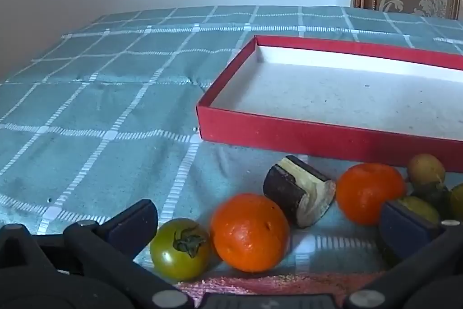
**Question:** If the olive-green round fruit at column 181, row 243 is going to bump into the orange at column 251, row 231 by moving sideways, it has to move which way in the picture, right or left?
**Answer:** Right

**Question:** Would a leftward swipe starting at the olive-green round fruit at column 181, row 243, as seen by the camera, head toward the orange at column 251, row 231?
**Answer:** No

